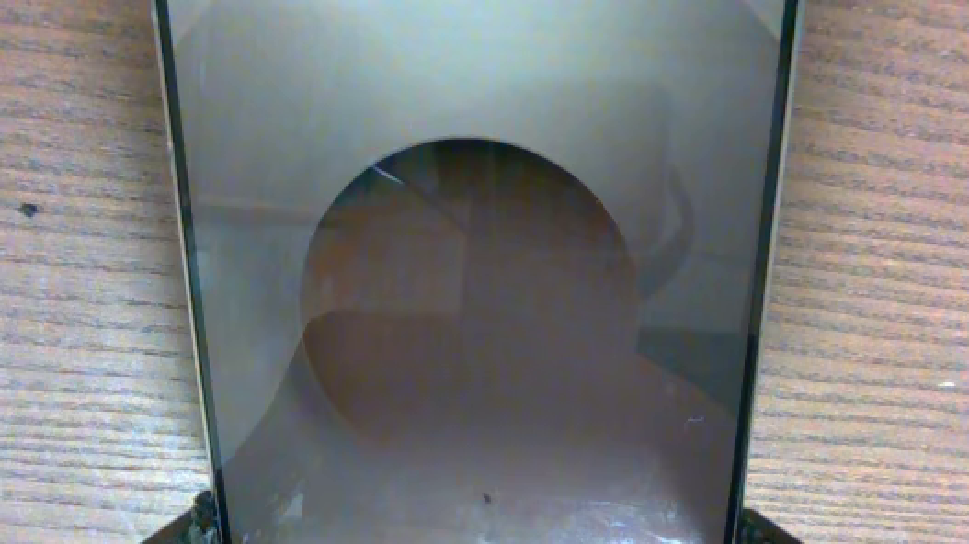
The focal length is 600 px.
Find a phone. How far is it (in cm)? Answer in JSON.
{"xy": [478, 171], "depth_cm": 8.4}
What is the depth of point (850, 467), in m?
0.121
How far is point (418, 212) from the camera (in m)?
0.086
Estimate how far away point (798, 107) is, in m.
0.092
